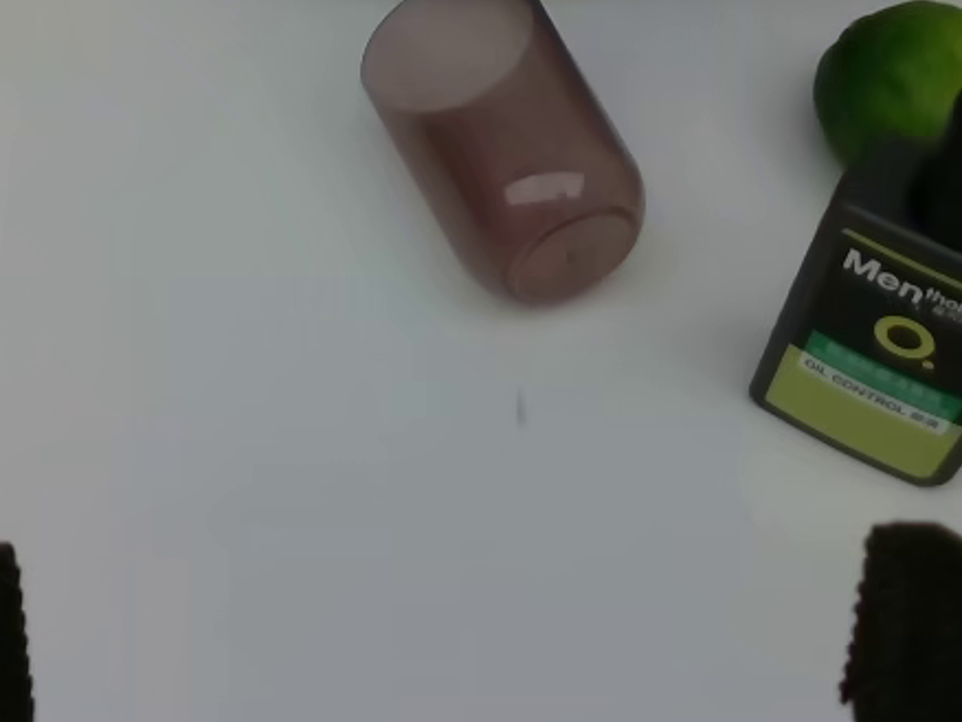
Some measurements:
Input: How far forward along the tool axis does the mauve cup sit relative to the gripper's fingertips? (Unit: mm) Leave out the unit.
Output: 281
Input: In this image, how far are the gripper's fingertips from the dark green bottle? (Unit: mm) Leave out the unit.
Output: 253
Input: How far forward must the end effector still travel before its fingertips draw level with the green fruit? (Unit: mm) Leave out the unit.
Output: 324
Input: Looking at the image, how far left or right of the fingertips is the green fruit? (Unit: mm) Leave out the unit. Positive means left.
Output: -164
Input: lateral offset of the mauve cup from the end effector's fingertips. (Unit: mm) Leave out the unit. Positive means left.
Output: -29
